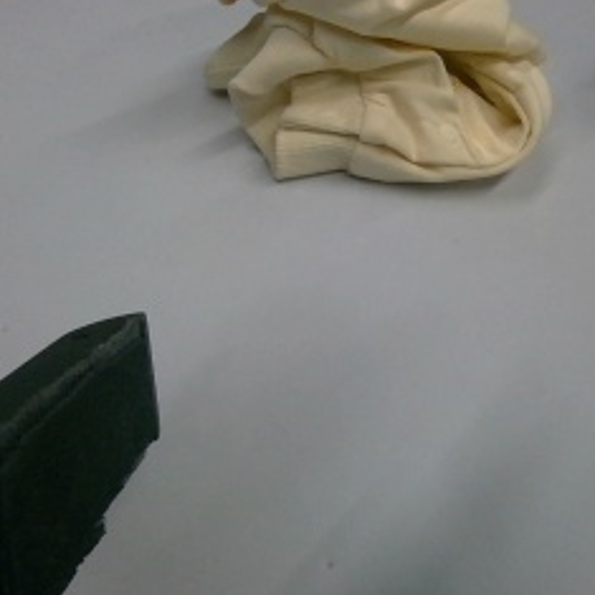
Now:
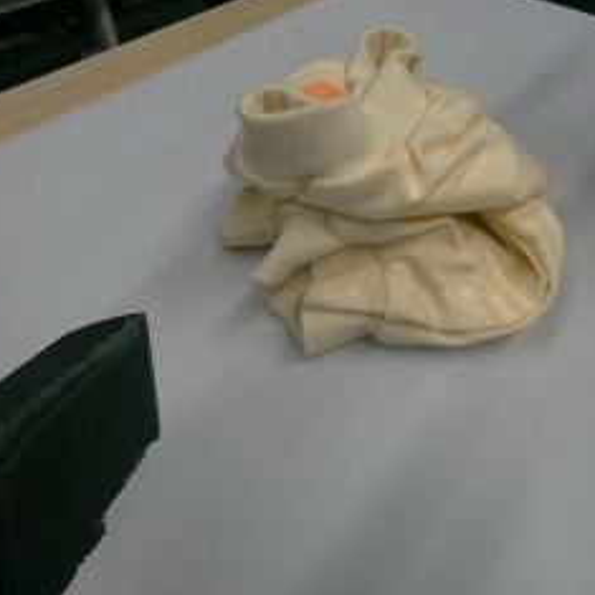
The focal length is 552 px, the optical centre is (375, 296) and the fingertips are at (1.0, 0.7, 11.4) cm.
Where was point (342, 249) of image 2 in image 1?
[325, 72]
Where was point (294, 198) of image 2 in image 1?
[278, 6]
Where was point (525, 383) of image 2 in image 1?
[500, 226]
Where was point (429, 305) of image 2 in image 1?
[407, 134]
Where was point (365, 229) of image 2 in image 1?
[348, 46]
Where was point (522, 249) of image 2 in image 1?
[507, 99]
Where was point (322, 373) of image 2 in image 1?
[295, 196]
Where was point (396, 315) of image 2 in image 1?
[371, 135]
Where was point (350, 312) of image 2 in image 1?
[326, 132]
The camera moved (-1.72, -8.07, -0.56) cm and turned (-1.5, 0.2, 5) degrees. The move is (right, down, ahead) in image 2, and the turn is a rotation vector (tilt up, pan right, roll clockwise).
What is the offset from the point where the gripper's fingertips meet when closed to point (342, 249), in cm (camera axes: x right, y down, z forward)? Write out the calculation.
In image 1: (325, 72)
Lens distortion: small
Corrected for the turn = (325, 72) rotated by (1.5, -0.2, -5) degrees = (302, 60)
Parallax in y = 60 - 249 = -189 px
Pixels from centre = 60 - 296 = -236 px
Depth = (focal length * move down - pixels from centre * move ahead) / parallax = (552 * (-8.07) - (-236) * (-0.56)) / (-189) = (-4454.64 - 132.16) / (-189) = -4586.8 / (-189) = 24.3 cm
Right of the camera = (x - centre x) * depth / focal length = (342 - 375) * 24.3 / 552 = -1.5 cm
Down from the camera = (y - centre y) * depth / focal length = (249 - 296) * 24.3 / 552 = -2.1 cm
From the fingertips = (right, down, depth) - fingertips = (-1.5, -2.1, 24.3) - (1.0, 0.7, 11.4) = (-2.5, -2.8, 12.9) cm
Would the fingertips close on that exact spot? no
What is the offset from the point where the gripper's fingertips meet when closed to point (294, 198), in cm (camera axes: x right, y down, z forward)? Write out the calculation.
In image 1: (278, 6)
Lens distortion: small
Corrected for the turn = (278, 6) rotated by (1.5, -0.2, -5) degrees = (249, -3)
Parallax in y = -3 - 198 = -201 px
Pixels from centre = -3 - 296 = -299 px
Depth = (focal length * move down - pixels from centre * move ahead) / parallax = (552 * (-8.07) - (-299) * (-0.56)) / (-201) = (-4454.64 - 167.44) / (-201) = -4622.08 / (-201) = 23.0 cm
Right of the camera = (x - centre x) * depth / focal length = (294 - 375) * 23.0 / 552 = -3.4 cm
Down from the camera = (y - centre y) * depth / focal length = (198 - 296) * 23.0 / 552 = -4.1 cm
From the fingertips = (right, down, depth) - fingertips = (-3.4, -4.1, 23.0) - (1.0, 0.7, 11.4) = (-4.4, -4.8, 11.6) cm
Would the fingertips close on that exact spot? no
